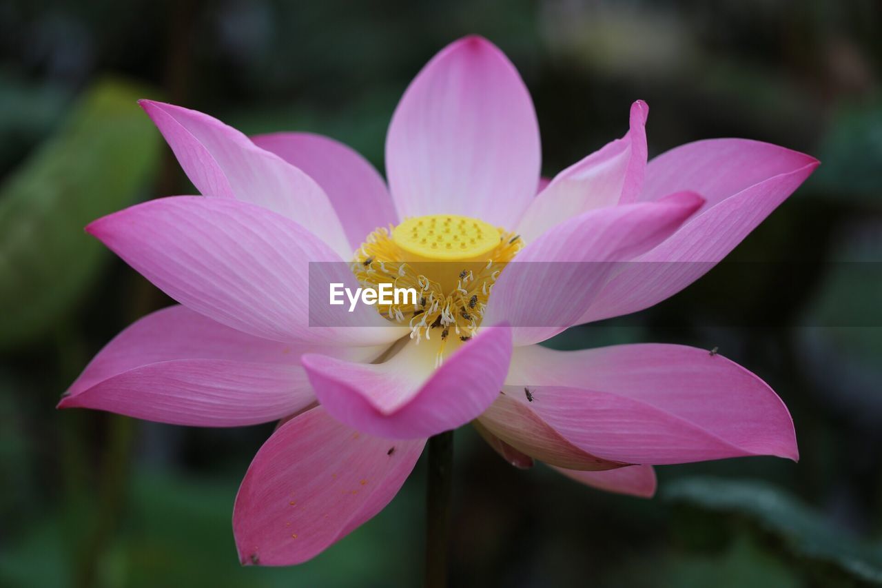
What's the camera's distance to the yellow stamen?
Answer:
about 14.2 in
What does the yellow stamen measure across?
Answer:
about 1.6 in
